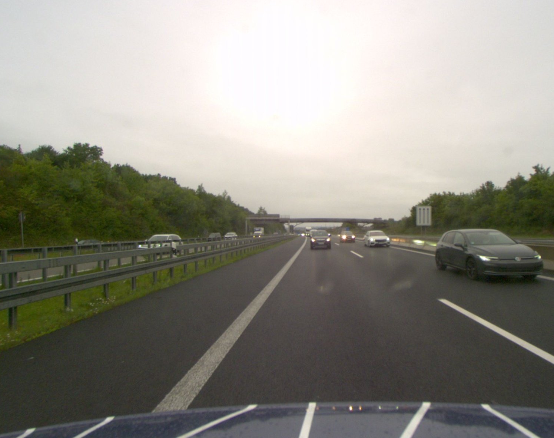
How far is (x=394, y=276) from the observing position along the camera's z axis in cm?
1123

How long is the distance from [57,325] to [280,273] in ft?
26.3

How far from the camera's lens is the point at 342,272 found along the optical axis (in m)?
12.9

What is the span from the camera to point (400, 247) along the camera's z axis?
27.4 m

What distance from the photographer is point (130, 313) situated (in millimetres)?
7713

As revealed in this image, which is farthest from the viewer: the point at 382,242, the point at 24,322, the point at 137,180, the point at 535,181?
the point at 137,180

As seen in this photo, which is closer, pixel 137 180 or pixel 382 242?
pixel 382 242

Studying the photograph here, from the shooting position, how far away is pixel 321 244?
2935 cm

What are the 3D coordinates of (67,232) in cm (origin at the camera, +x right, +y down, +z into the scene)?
(-2656, 195, 4687)

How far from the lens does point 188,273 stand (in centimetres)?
1467

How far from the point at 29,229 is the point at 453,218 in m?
75.1

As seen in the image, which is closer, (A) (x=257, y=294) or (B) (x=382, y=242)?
(A) (x=257, y=294)

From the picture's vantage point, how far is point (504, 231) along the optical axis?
51.2m

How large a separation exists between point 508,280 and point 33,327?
11.3 meters

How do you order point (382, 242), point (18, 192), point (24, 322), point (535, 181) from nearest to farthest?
point (24, 322) < point (382, 242) < point (18, 192) < point (535, 181)

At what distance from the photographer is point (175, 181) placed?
79.8 m

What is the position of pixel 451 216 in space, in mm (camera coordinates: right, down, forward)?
(39890, -436, 72292)

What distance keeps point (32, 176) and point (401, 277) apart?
5217cm

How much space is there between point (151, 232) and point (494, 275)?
59.0 meters

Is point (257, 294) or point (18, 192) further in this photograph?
point (18, 192)

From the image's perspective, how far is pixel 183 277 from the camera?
1358 centimetres

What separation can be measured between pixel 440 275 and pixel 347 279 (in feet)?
10.7

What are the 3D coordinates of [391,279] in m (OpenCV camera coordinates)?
(3.83, 1.99, 10.71)
